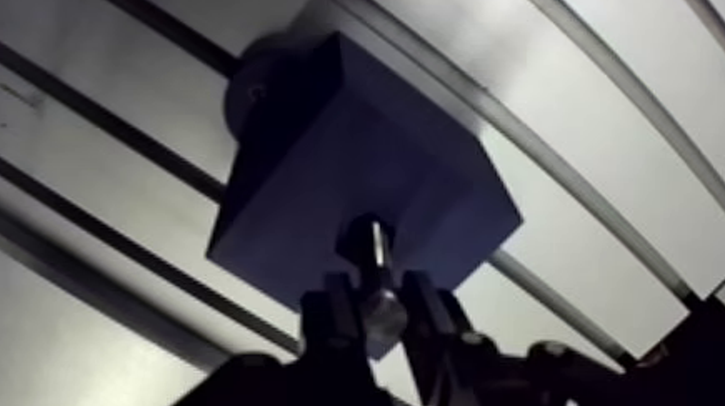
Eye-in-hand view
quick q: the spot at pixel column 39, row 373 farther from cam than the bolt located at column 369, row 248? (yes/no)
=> Yes.
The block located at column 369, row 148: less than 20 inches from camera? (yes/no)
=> Yes.
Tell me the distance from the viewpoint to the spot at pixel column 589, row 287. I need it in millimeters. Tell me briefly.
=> In camera coordinates, the spot at pixel column 589, row 287 has a depth of 305 millimeters.
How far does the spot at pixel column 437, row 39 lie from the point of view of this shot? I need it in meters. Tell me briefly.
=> The spot at pixel column 437, row 39 has a depth from the camera of 0.244 meters.
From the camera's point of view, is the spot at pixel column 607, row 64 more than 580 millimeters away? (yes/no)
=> No.
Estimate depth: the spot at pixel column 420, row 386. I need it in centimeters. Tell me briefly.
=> The depth of the spot at pixel column 420, row 386 is 15.4 centimeters.
